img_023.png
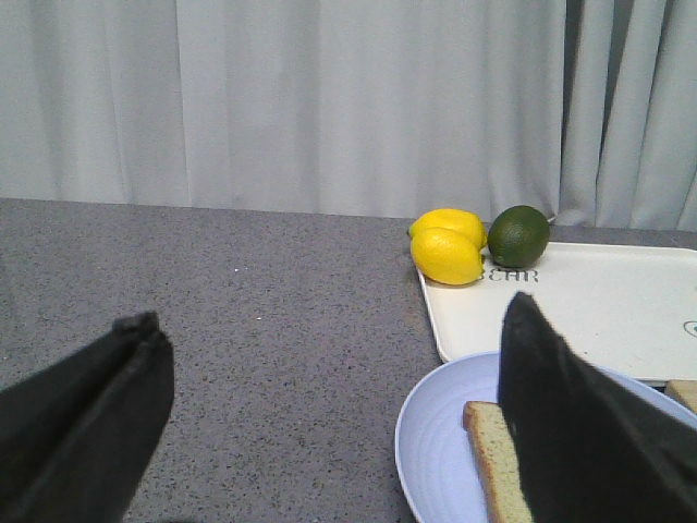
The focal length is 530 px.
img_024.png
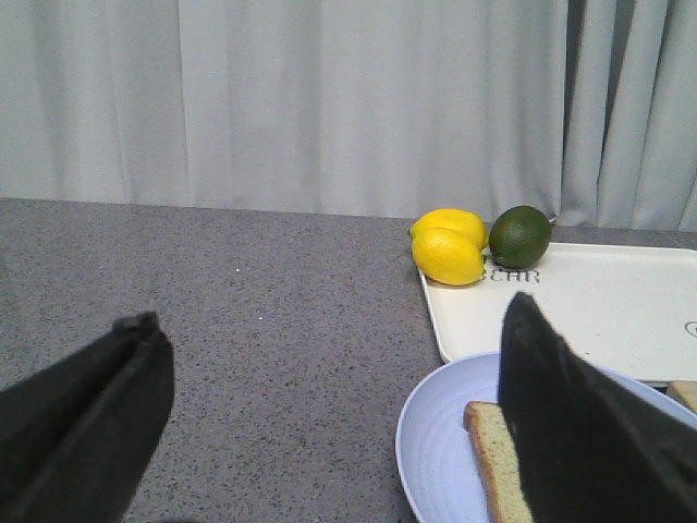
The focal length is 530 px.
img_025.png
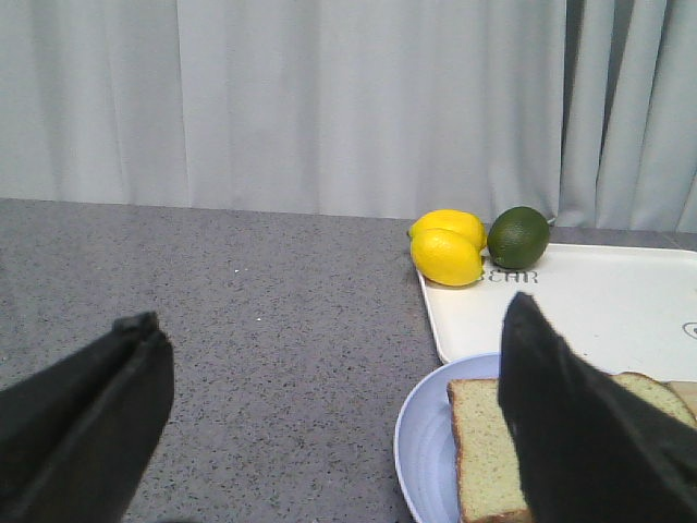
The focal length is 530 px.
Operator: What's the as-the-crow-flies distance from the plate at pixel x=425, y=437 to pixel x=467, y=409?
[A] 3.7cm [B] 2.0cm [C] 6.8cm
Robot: [A]
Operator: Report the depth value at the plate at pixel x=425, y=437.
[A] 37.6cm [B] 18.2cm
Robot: [A]
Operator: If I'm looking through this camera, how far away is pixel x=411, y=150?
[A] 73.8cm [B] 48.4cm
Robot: [A]
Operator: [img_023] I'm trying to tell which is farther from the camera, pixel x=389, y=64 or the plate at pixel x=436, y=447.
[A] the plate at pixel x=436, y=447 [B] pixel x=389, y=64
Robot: [B]
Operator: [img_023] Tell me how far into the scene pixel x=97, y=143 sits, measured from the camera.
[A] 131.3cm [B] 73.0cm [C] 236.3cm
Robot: [B]
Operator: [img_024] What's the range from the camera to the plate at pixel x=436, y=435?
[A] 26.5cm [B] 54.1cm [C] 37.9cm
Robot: [C]
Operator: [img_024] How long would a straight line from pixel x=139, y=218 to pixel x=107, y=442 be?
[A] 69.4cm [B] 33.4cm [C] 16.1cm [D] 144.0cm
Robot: [A]
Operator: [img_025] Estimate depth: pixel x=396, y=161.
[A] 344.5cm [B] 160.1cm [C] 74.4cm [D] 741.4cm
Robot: [C]
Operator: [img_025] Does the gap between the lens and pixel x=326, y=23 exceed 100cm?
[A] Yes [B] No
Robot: [B]
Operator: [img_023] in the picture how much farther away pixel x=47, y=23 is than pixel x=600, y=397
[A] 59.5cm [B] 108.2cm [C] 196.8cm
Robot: [A]
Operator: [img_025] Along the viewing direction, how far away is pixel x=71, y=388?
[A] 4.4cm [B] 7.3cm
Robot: [B]
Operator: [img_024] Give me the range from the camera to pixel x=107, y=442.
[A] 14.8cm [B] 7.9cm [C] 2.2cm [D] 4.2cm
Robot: [B]
